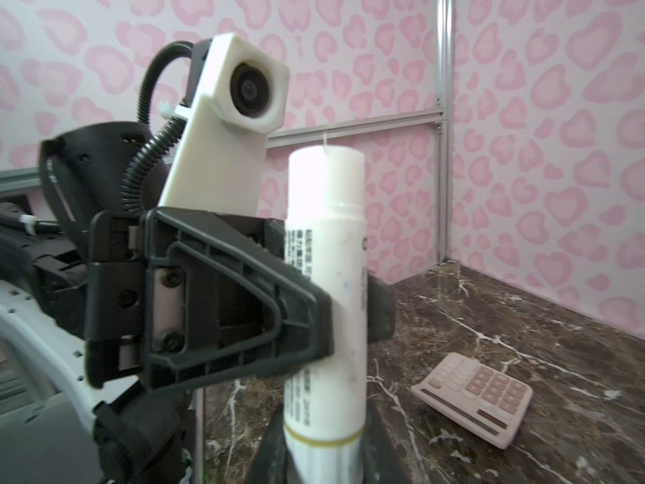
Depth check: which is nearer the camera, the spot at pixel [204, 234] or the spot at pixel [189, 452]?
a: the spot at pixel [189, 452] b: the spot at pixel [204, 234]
a: the spot at pixel [189, 452]
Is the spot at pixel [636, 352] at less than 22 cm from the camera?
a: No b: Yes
a: No
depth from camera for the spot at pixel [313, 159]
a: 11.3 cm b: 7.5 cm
b: 7.5 cm
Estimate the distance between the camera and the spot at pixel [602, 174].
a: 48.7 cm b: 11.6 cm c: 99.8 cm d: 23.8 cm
a: 48.7 cm
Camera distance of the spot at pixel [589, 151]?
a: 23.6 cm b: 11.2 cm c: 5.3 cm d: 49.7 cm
d: 49.7 cm
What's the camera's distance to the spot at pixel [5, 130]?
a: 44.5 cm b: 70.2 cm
a: 44.5 cm
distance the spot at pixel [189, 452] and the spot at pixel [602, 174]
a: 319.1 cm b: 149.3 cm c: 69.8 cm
c: 69.8 cm
